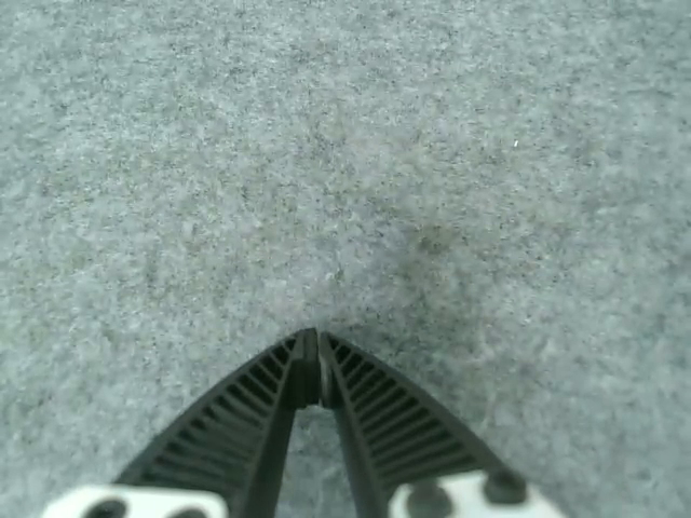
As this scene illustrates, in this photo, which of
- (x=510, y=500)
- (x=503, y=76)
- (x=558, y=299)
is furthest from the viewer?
(x=503, y=76)

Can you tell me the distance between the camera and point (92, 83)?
0.21 m

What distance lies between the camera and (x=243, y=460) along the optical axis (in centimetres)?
8.6

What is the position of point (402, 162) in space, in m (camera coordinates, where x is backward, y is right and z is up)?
(-0.198, 0.024, 0.040)

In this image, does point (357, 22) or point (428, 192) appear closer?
point (428, 192)

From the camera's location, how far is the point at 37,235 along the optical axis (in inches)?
6.96

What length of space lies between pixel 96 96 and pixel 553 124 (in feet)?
0.63

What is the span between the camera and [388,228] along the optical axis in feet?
0.61

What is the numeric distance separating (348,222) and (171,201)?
0.07m

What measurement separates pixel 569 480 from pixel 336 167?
0.14 metres

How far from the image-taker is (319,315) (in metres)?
0.17

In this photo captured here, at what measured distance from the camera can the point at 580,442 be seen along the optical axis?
157 millimetres

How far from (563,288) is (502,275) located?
0.02 metres

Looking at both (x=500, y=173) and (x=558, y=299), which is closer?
(x=558, y=299)

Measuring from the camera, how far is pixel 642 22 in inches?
9.42

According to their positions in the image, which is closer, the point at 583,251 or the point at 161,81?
the point at 583,251

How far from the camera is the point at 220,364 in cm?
16.2

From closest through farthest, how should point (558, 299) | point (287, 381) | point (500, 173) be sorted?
point (287, 381)
point (558, 299)
point (500, 173)

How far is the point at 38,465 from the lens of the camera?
0.482 ft

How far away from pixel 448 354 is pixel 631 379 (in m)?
0.06

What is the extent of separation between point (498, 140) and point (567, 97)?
0.138 ft

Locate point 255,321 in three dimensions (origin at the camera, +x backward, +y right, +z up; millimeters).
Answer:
(-168, -31, -21)

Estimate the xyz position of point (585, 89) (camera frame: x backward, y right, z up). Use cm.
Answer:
(-21.9, 10.8, 7.7)
